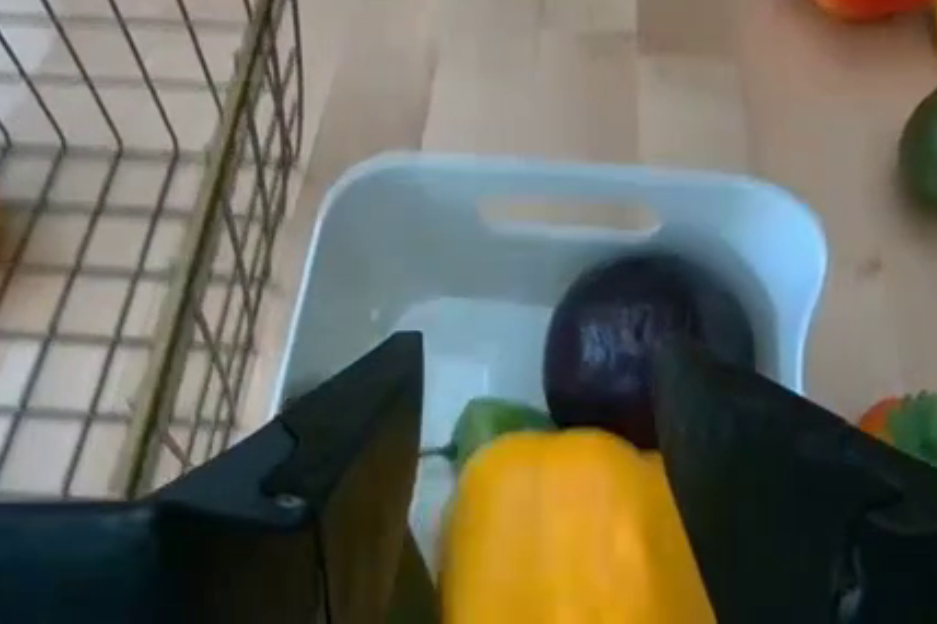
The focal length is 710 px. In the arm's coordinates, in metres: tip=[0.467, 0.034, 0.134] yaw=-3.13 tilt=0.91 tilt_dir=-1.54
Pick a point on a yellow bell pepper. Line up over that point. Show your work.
Yellow bell pepper: pixel (574, 526)
Spot straight below the gripper: (533, 476)
Offset right in the image ≈ 0.009 m
Offset up in the image ≈ -0.012 m
Image right, in the arm's axes = (cos(yaw), sin(yaw)) = (cos(-3.13), sin(-3.13)) = (-1.000, -0.012)
Image up, in the arm's axes = (-sin(yaw), cos(yaw)) = (0.012, -1.000)
Move = offset right · image right + offset up · image up = 0.009 · (-1.000, -0.012) + (-0.012) · (0.012, -1.000) = (-0.009, 0.012) m
Goal = tip + move = (0.467, 0.034) + (-0.009, 0.012) = (0.458, 0.046) m
Length of the move = √((-0.009)² + 0.012²) = 0.015 m
Already lined up (within 0.02 m)? 0.015 < 0.02, so yes
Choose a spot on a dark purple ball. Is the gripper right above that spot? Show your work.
Dark purple ball: pixel (638, 340)
Spot straight below the gripper: (533, 476)
Offset right in the image ≈ 0.030 m
Offset up in the image ≈ 0.038 m
Image right, in the arm's axes = (cos(yaw), sin(yaw)) = (cos(-3.13), sin(-3.13)) = (-1.000, -0.012)
Image up, in the arm's axes = (-sin(yaw), cos(yaw)) = (0.012, -1.000)
Move = offset right · image right + offset up · image up = 0.030 · (-1.000, -0.012) + 0.038 · (0.012, -1.000) = (-0.030, -0.038) m
Goal = tip + move = (0.467, 0.034) + (-0.030, -0.038) = (0.437, -0.004) m
Length of the move = √((-0.030)² + (-0.038)²) = 0.048 m
Lined up (within 0.02 m)? 0.048 ≥ 0.02, so no
